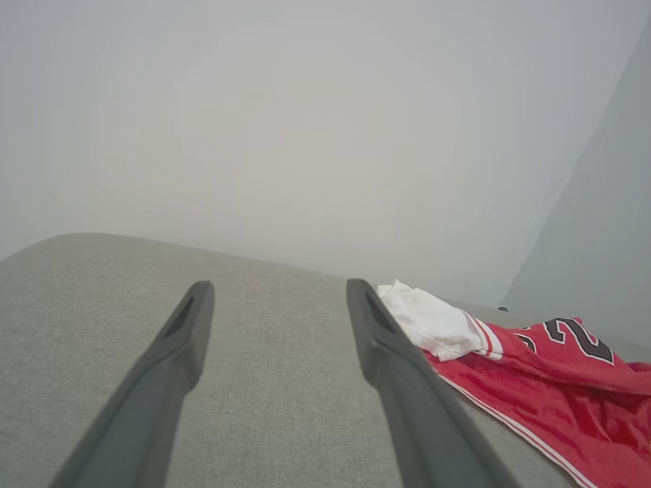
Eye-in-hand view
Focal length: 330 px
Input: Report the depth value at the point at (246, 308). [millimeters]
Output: ~376 mm
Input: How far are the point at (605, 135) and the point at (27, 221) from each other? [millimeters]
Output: ~1243 mm
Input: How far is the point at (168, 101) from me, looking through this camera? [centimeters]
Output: ~59.2 cm
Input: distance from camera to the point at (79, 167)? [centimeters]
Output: ~62.8 cm
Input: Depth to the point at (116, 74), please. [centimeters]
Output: ~56.1 cm
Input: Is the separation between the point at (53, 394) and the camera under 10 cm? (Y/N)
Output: N
